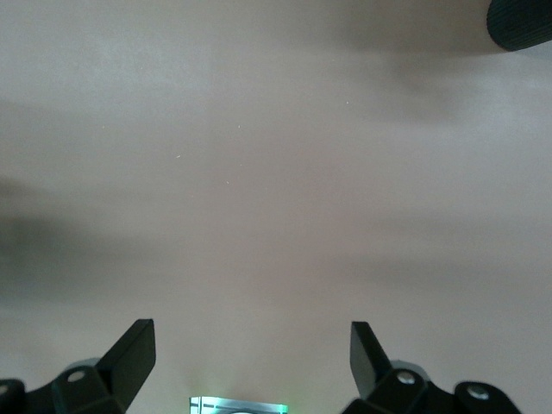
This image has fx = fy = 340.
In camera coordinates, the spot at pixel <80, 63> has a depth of fifty-two centimetres.
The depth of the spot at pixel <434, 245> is fifty-seven centimetres.
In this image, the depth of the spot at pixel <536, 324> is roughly fifty-nine centimetres.
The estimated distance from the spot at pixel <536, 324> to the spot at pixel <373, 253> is thirty-three centimetres.
